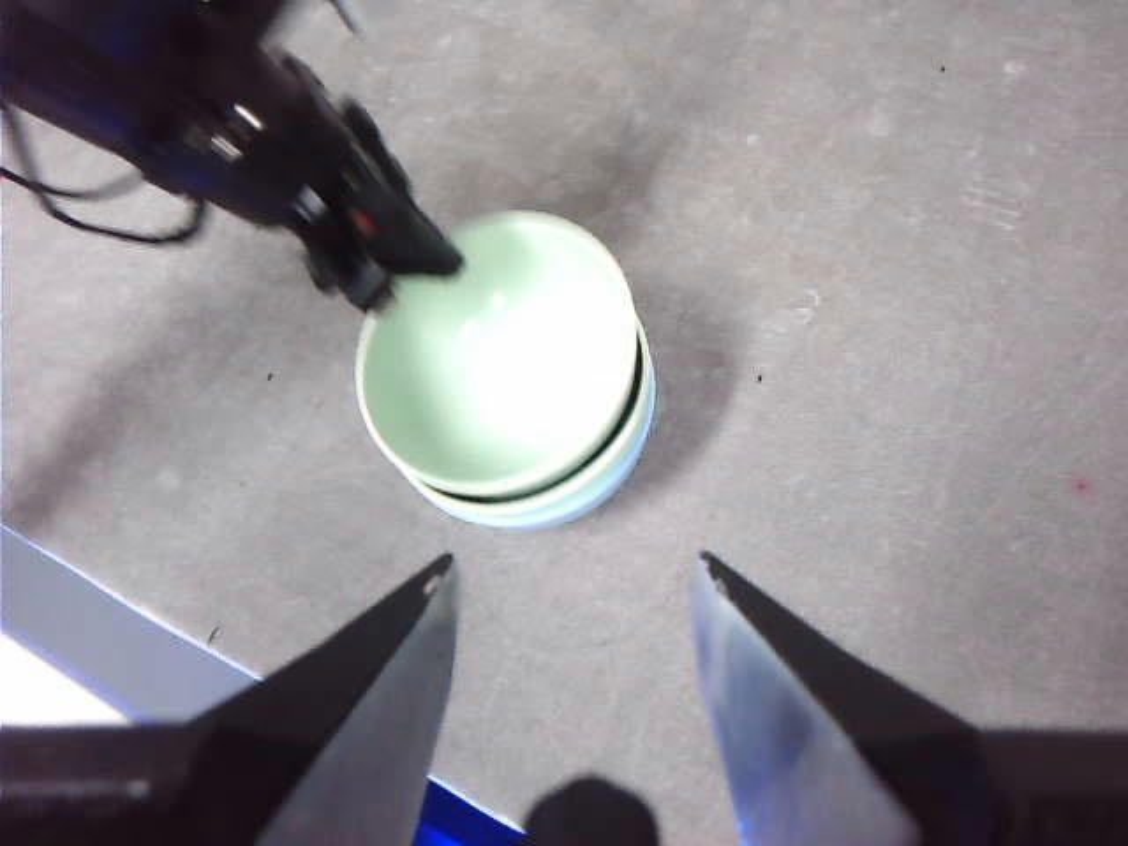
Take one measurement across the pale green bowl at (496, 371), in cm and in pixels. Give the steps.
Actual size ≈ 12.7 cm
Edge pixels: (387, 456), (617, 267)
Size in pixels = sqrt((617 - 387)^2 + (456 - 267)^2) = 298 px
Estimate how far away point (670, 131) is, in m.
0.519
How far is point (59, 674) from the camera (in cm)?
45.2
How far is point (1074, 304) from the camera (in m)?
0.414
